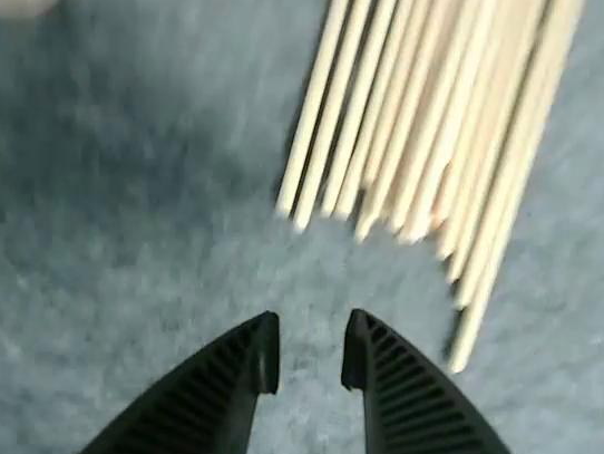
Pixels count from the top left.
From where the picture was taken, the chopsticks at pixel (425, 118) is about 0.187 m away.
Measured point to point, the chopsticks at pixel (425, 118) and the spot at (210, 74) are 0.080 m apart.
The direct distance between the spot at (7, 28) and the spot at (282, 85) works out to 0.096 m.
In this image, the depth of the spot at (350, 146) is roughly 0.181 m.
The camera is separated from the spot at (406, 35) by 0.191 m.
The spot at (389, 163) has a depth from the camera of 0.182 m.
